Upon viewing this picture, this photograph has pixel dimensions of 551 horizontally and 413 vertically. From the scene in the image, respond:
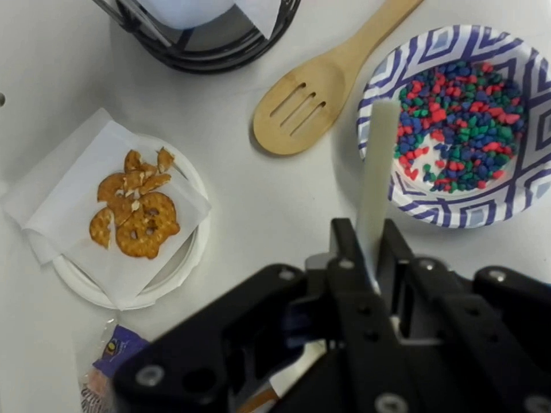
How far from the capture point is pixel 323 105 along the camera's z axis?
1.176 ft

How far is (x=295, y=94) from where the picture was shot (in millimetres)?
361

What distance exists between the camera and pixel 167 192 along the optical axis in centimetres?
36.9

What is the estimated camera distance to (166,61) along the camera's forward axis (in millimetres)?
367

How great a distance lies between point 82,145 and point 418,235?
29.7 centimetres

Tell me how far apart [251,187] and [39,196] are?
7.42 inches

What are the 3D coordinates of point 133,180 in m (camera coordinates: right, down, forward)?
(-0.123, -0.022, 0.369)

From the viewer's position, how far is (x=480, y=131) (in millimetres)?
325

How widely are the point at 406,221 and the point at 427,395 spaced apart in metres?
0.274

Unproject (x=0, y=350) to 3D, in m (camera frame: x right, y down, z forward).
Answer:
(-0.258, 0.136, 0.402)

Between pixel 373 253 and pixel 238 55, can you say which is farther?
pixel 238 55

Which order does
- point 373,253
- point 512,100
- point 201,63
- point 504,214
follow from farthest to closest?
point 201,63, point 512,100, point 504,214, point 373,253

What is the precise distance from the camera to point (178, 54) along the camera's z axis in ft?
1.155

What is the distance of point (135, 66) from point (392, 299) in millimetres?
346

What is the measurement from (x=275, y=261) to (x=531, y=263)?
0.203 metres

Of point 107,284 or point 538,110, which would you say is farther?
point 107,284

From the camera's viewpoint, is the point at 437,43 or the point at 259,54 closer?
the point at 437,43

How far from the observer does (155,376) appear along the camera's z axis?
86 millimetres

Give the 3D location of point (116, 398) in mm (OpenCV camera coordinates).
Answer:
(-29, 36, 79)

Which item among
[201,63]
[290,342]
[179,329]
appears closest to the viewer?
[179,329]

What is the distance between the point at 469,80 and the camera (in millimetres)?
325

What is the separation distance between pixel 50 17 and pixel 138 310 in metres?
0.294

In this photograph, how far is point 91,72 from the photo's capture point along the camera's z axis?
1.317 ft
